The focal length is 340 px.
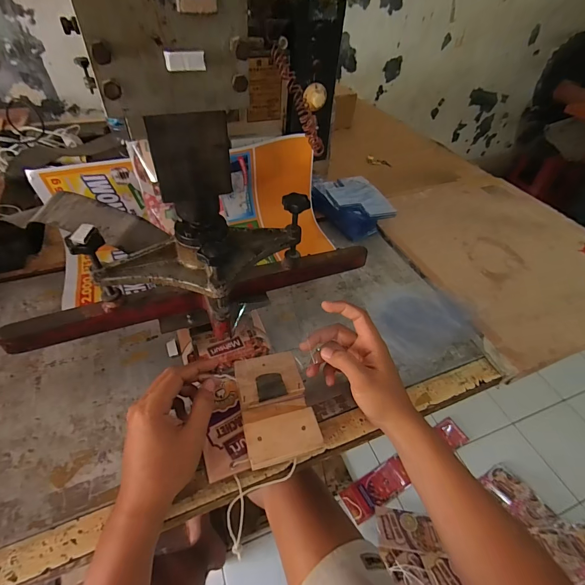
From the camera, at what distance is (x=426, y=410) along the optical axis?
443 millimetres

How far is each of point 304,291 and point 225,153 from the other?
299 mm

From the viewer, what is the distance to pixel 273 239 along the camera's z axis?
0.439 meters

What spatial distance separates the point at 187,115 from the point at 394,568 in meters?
1.236

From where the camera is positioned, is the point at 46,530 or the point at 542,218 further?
the point at 542,218

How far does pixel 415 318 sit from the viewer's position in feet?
1.767

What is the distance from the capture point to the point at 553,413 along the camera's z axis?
5.176 ft

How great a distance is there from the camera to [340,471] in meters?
1.211

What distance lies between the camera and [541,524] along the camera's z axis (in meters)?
1.100

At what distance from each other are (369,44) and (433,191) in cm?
129.5

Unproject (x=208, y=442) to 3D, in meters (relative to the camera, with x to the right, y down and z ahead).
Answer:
(-0.096, 0.172, 0.386)

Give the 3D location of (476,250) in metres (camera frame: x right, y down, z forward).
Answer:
(0.370, -0.084, 0.678)

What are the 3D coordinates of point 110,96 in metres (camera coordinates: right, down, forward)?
(-0.135, -0.145, 0.250)

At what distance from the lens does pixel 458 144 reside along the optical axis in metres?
2.331

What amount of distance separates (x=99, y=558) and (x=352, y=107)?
1.209 m

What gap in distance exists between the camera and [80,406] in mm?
414

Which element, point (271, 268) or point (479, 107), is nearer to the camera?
point (271, 268)

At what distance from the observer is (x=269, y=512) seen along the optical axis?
605 millimetres

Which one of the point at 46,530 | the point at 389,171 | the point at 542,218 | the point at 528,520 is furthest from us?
the point at 528,520

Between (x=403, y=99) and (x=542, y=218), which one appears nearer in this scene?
(x=542, y=218)

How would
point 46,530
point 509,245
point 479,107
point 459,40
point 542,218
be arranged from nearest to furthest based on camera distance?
point 46,530 < point 509,245 < point 542,218 < point 459,40 < point 479,107

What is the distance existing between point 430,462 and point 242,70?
0.423 meters

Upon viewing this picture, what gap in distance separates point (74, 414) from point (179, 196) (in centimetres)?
29.5
